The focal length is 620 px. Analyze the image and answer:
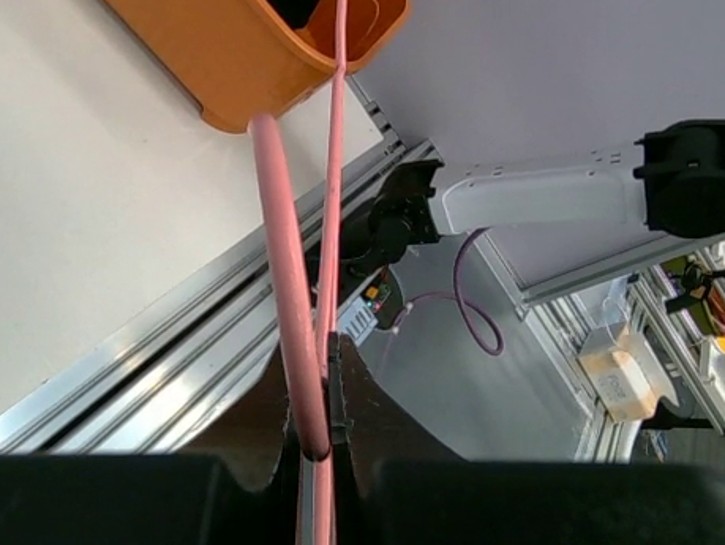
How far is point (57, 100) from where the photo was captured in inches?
20.98

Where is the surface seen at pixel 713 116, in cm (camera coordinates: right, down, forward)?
(43.2, -19.3, 77.3)

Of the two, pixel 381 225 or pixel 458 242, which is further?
pixel 458 242

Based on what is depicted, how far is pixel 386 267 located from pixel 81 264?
1.261 ft

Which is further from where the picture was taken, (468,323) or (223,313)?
(468,323)

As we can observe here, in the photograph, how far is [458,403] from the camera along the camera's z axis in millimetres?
785

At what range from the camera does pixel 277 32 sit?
527 millimetres

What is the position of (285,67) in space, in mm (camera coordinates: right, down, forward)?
(-71, -188, 559)

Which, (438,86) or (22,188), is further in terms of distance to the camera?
(438,86)

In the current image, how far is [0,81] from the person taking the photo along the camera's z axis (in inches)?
19.74

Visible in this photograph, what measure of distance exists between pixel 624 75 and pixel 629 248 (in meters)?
0.246

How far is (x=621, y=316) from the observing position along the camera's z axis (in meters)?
1.239

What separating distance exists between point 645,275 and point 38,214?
125.0 cm

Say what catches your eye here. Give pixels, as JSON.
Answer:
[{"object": "pink hanger", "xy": [283, 242]}]

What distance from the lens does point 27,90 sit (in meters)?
0.516

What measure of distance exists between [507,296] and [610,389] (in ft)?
0.856

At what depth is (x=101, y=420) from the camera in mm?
468

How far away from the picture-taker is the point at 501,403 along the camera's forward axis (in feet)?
2.807
